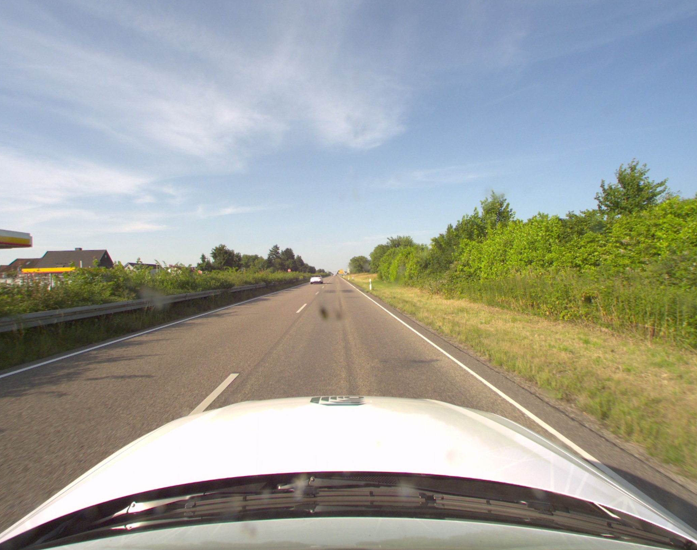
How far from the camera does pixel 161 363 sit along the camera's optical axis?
18.3 ft

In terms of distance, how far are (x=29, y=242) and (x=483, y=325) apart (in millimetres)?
33066

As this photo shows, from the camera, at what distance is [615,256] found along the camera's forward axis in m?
12.7

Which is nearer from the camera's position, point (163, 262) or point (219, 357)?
point (219, 357)

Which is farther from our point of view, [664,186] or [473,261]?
[473,261]

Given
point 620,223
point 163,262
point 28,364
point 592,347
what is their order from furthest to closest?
point 163,262 > point 620,223 > point 592,347 > point 28,364

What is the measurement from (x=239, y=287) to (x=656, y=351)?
19632mm

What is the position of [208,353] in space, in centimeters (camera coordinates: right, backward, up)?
(-276, -631, -153)

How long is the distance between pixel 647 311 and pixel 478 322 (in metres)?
3.79

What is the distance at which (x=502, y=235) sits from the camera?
766 inches

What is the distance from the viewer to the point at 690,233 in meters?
11.2

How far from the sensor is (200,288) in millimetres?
15173

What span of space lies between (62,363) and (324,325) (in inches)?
238

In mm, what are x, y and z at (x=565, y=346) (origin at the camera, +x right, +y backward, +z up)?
(4099, -6466, -1353)

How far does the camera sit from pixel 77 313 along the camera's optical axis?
25.7 feet

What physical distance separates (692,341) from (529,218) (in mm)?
13025

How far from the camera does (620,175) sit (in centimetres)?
1649

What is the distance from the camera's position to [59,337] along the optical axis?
703cm

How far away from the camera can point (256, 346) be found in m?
6.90

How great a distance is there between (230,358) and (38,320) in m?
4.60

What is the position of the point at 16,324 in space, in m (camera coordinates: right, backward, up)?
(-6.62, -6.22, -0.98)

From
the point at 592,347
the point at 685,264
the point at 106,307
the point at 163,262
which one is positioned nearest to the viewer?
the point at 592,347
